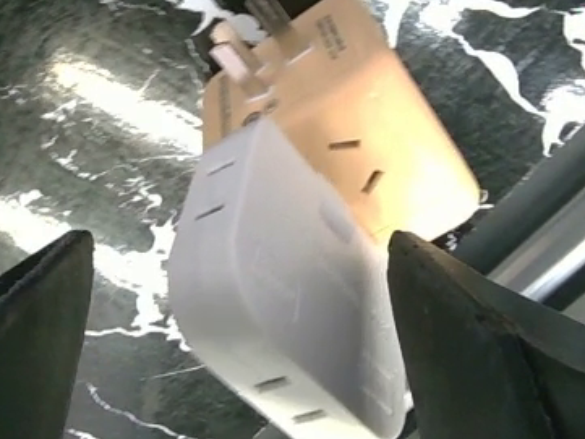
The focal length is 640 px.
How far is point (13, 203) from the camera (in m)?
0.229
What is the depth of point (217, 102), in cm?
18.0
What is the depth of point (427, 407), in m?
0.120
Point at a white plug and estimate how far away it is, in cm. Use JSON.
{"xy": [277, 279], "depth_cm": 11.6}
